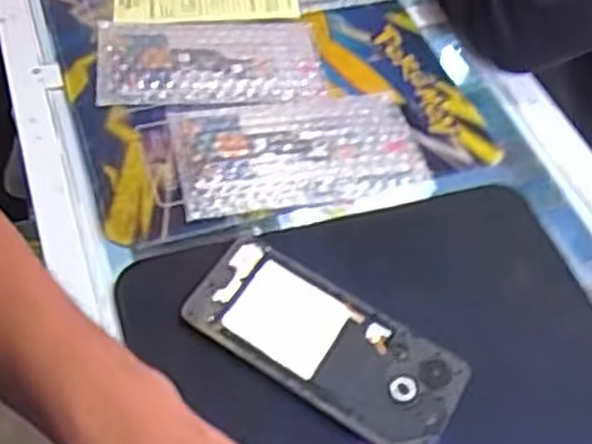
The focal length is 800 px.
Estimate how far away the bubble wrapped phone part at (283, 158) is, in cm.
56.9
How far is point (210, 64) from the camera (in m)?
0.605
